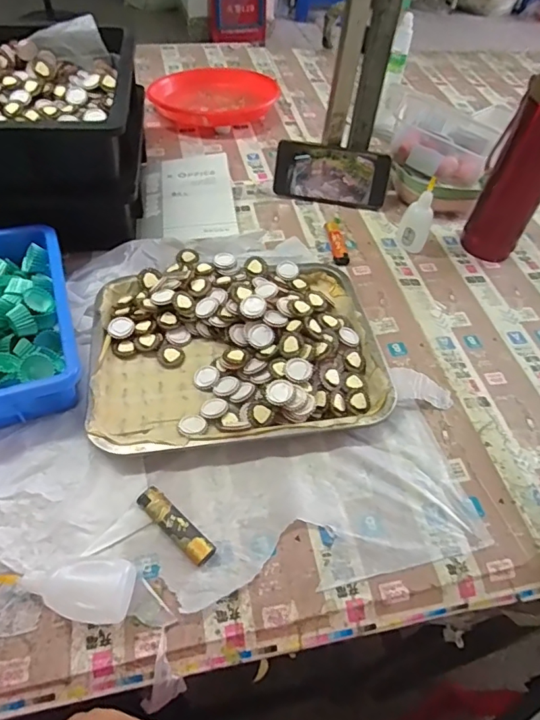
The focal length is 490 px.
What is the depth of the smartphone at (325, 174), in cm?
72.1
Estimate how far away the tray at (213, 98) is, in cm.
89.3
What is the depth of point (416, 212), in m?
0.632
